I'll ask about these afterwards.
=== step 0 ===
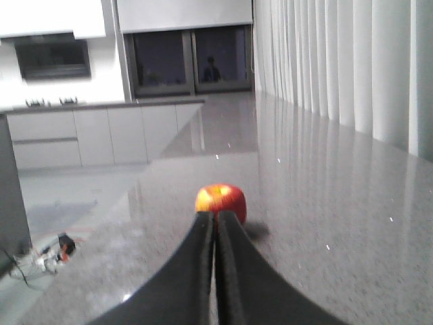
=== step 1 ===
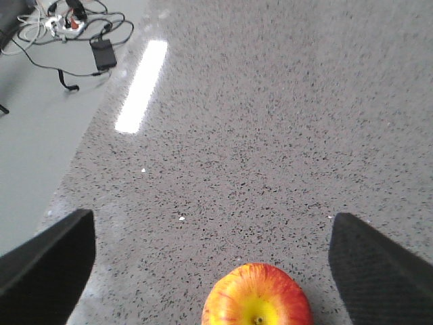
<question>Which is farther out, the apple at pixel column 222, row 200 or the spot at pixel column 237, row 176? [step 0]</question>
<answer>The spot at pixel column 237, row 176.</answer>
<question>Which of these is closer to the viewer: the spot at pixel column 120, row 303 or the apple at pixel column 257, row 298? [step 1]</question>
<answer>The apple at pixel column 257, row 298.</answer>
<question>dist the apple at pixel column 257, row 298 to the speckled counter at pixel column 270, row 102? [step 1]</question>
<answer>237mm.</answer>
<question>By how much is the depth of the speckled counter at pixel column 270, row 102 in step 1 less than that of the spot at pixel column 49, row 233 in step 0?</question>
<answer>2182mm.</answer>
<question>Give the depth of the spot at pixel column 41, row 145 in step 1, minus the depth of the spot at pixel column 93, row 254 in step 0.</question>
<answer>1000mm.</answer>
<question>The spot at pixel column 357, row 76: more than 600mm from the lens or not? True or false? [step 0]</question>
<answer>True.</answer>
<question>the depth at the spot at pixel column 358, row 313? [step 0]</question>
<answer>300mm.</answer>
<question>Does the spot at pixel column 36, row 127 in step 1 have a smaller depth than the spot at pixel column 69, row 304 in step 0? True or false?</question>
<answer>False.</answer>
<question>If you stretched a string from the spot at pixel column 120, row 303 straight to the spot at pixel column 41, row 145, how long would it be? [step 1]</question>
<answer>1348mm.</answer>
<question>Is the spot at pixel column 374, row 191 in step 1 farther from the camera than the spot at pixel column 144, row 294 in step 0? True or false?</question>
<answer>True.</answer>
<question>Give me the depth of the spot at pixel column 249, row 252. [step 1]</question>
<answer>290mm.</answer>
